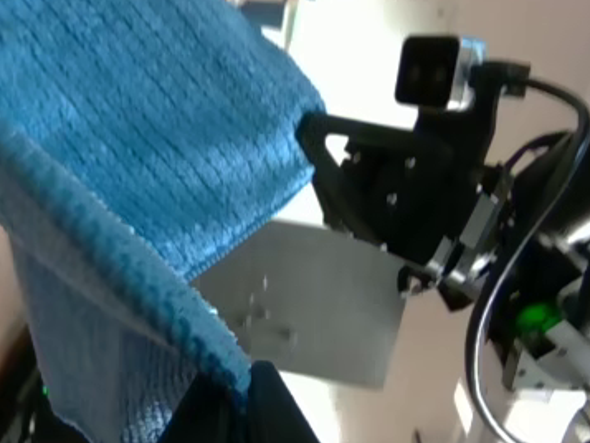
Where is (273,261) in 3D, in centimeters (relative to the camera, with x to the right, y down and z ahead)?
(-17.1, 29.2, 396.0)

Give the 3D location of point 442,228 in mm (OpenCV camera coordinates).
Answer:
(72, 3, 280)

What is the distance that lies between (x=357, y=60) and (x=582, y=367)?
3.37 meters

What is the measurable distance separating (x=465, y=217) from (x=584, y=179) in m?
0.09

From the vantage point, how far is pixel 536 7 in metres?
3.25

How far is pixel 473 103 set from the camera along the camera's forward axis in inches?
11.89

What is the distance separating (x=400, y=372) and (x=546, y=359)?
400.3cm

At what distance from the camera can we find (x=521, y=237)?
0.33 meters

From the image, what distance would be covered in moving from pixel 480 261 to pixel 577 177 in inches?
2.87

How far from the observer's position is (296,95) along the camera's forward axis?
245 mm

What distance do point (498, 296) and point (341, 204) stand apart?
0.15 meters

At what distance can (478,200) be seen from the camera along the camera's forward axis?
27.7cm

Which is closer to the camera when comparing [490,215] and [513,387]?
[490,215]

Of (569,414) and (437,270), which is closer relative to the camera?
(437,270)

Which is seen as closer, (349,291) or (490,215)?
(490,215)

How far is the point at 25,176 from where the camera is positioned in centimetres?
8.7

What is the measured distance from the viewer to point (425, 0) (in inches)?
133.04

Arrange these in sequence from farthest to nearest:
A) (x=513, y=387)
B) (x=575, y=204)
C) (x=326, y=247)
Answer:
(x=326, y=247)
(x=513, y=387)
(x=575, y=204)

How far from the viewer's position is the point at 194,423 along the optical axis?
7.2cm

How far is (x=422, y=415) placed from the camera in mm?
4262

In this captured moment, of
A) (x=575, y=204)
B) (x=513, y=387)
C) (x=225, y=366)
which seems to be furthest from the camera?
(x=513, y=387)

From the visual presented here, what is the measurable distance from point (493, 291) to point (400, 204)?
0.317ft

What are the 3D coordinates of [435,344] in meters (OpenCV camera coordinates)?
(1.004, 0.893, 4.119)
